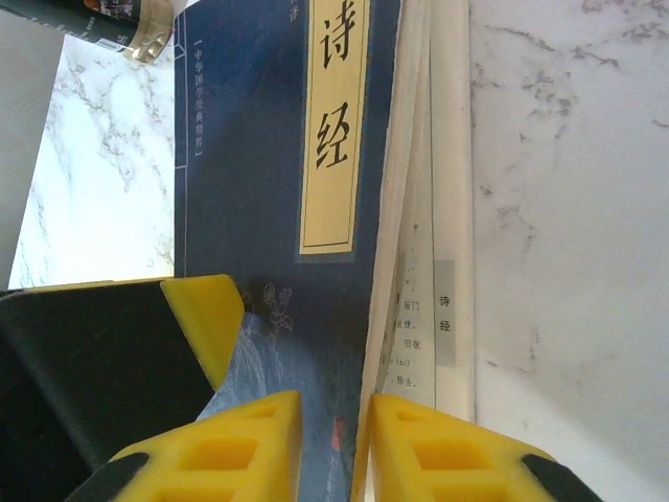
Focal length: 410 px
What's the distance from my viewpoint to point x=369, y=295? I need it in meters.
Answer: 0.107 meters.
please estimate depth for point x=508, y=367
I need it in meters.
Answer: 0.108 meters.
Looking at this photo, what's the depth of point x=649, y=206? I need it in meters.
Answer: 0.091 meters.
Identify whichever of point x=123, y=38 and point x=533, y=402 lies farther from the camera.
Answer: Point x=123, y=38.
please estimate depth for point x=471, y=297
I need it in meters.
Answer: 0.114 meters.
